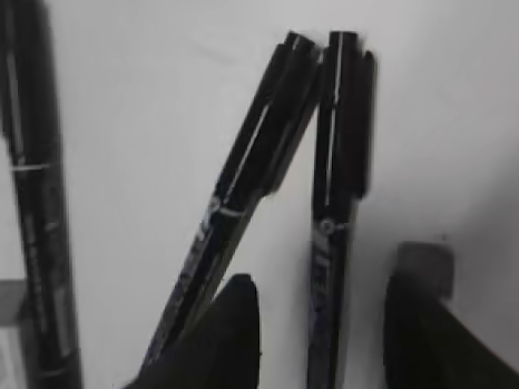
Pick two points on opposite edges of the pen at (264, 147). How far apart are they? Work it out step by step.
Actual size ≈ 8.5 cm
Endpoints: (184, 331), (310, 42)
Size in the image = √((310 - 184)² + (331 - 42)²) = 315 px
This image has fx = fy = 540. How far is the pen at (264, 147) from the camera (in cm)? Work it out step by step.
Depth = focal length × actual size / size in the image = 540 × 8.5 / 315 = 14.6 cm
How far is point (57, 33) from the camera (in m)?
0.15
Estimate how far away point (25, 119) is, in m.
0.15
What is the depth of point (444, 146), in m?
0.14
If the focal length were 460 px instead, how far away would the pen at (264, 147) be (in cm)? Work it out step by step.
Depth = focal length × actual size / size in the image = 460 × 8.5 / 315 = 12.4 cm
